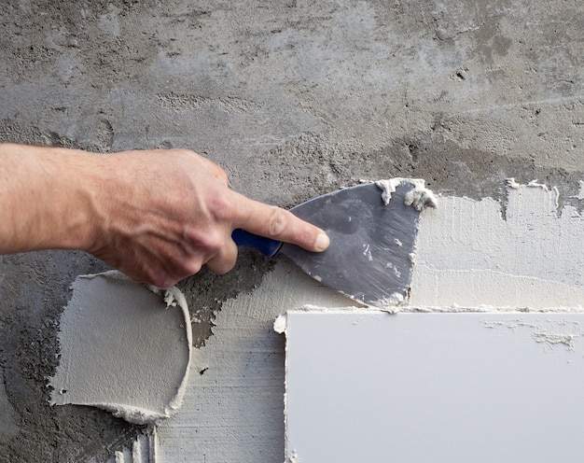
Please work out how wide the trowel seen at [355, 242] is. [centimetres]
8.9 cm or so.
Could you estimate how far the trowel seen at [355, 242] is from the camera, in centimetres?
Estimated at 61.5 cm.
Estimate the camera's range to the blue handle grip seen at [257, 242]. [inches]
Roughly 23.8 in.
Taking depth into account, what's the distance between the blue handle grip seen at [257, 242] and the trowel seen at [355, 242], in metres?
Close to 0.079 m.
